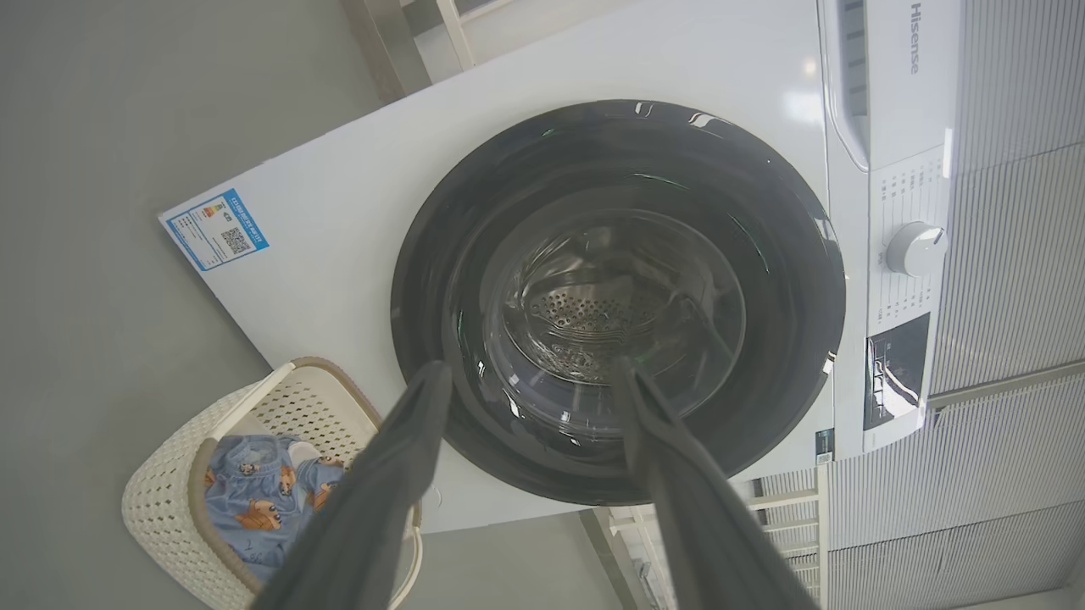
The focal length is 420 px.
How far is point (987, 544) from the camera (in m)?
1.99
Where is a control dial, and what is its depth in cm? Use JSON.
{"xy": [914, 247], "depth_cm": 41.1}
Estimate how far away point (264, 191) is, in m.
0.43
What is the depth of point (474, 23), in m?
1.19
